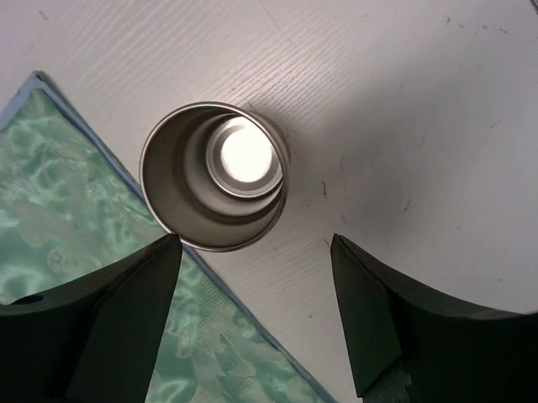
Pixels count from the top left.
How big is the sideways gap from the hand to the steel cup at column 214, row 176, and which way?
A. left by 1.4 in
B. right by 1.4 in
A
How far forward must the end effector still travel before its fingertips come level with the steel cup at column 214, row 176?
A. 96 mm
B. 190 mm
A
